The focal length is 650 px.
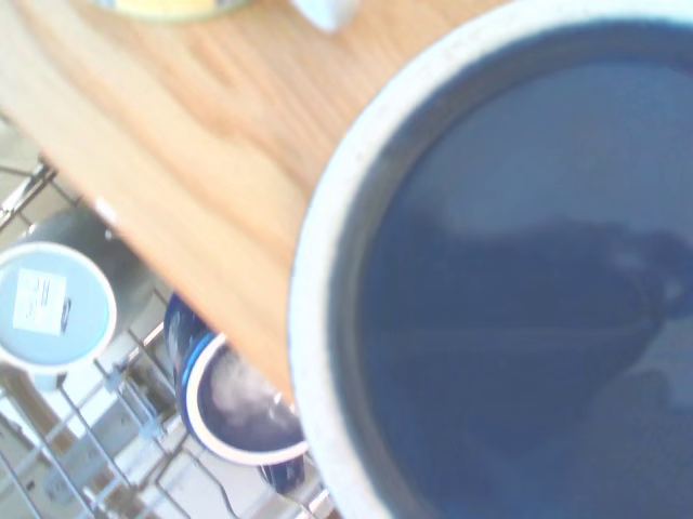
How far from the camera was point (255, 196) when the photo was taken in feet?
0.578

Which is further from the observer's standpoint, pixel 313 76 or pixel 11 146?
pixel 11 146

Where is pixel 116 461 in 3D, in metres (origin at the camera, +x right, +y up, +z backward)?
(-0.179, -0.148, -0.490)

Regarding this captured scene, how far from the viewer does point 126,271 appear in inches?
15.72

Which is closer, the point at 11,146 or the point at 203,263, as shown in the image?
the point at 203,263

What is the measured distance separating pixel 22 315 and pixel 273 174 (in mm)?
264

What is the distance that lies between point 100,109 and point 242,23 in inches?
1.75

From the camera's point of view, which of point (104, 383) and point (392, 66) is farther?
point (104, 383)

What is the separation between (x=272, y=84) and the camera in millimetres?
177

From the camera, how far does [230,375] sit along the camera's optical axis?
0.341 m

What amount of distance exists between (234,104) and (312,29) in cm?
2.9

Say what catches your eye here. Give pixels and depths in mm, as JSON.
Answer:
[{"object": "grey-blue mug", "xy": [54, 308], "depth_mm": 374}]

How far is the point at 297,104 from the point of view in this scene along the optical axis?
6.96 inches

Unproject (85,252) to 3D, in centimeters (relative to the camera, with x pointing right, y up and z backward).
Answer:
(-15.1, 0.6, -36.5)

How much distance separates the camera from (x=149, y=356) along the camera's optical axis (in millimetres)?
451

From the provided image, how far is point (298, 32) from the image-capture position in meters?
0.177

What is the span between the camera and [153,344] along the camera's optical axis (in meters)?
0.456

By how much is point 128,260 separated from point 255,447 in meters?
0.143
